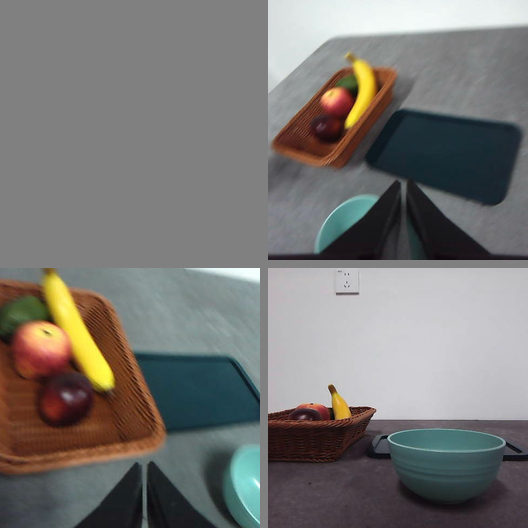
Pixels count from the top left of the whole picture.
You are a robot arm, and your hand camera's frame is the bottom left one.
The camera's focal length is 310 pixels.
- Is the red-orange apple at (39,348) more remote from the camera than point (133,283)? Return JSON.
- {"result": false}
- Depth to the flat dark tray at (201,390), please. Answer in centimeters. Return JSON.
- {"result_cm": 52.9}
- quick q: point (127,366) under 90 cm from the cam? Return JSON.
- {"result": true}
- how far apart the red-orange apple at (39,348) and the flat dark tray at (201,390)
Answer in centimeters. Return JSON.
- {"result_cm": 28.5}
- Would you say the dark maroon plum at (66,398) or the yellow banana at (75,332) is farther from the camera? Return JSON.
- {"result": "yellow banana"}
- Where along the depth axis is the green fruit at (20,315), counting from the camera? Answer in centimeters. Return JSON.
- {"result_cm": 40.3}
